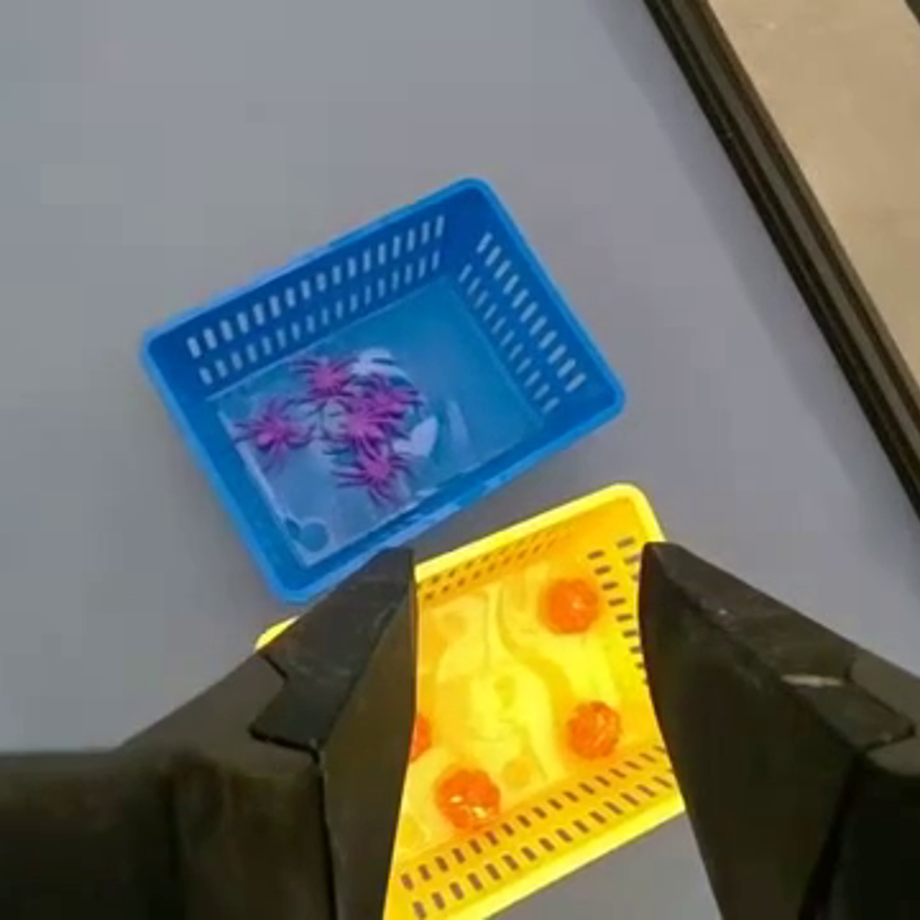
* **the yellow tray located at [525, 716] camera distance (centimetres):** 33.6
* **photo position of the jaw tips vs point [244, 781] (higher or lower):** higher
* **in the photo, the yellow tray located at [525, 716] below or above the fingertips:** below
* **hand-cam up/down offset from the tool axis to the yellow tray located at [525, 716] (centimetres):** 16.1 down
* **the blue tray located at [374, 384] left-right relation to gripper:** left
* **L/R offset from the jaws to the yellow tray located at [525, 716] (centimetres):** 2.3 right
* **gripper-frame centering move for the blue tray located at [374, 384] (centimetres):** 4.0 left and 4.2 down
